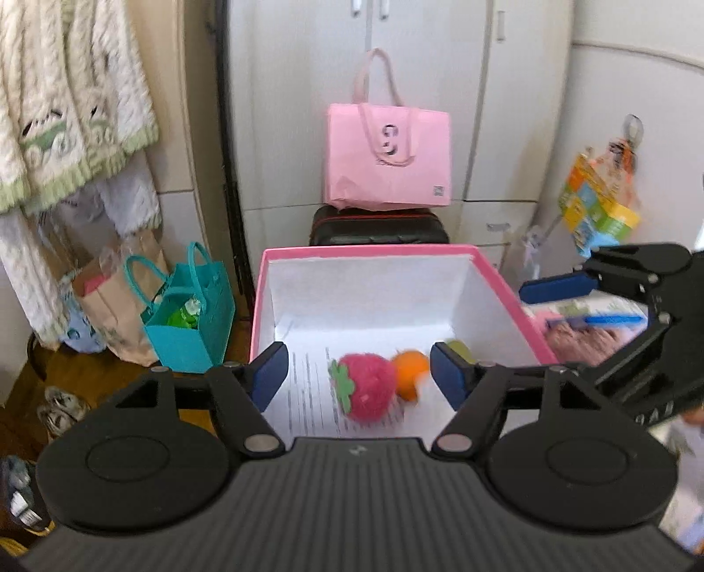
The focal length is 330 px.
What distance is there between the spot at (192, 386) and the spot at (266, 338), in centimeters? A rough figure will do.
They're about 17 centimeters apart.

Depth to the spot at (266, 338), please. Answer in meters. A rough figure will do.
Its depth is about 0.25 meters.

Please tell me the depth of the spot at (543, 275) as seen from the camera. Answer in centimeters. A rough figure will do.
Estimated at 110 centimeters.

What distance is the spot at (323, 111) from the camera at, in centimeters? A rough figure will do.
The spot at (323, 111) sits about 78 centimeters away.

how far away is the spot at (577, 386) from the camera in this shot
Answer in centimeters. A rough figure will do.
The depth is 7 centimeters.

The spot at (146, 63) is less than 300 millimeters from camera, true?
No

